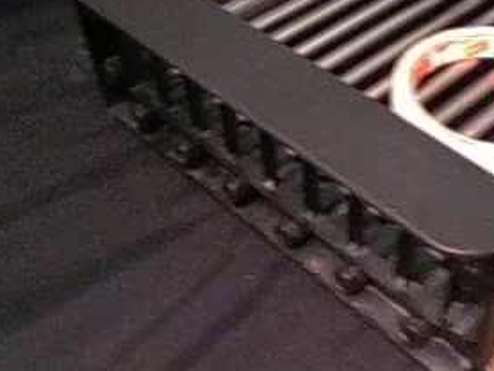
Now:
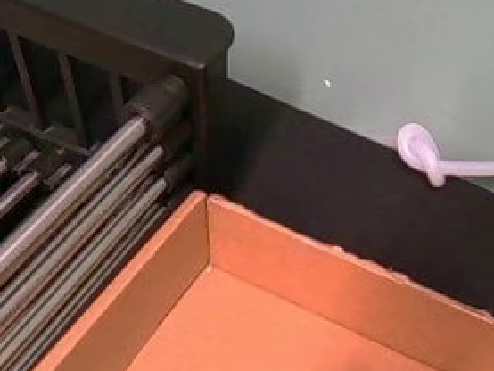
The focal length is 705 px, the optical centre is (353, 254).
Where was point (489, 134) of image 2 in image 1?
out of view
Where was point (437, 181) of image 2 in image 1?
out of view
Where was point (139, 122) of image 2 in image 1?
out of view
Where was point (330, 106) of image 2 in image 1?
out of view
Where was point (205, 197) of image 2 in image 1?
out of view
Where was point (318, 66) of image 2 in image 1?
out of view
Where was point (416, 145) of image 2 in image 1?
out of view
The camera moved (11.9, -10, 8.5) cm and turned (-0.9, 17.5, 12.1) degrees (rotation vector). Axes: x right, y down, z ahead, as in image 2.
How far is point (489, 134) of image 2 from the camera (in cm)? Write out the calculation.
Match in image 1: out of view, so can't triangulate
Estimated depth ≈ 32.5 cm
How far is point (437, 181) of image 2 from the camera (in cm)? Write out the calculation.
Match in image 1: out of view, so can't triangulate
Estimated depth ≈ 32.6 cm
